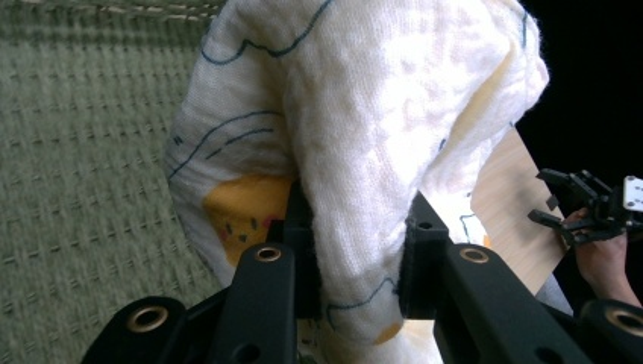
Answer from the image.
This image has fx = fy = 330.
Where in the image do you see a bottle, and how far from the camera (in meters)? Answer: I'd need a view that shows the bottle, and this one doesn't.
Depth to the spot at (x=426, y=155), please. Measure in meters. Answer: Depth: 0.081 m.
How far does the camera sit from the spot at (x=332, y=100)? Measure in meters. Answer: Its depth is about 0.074 m.
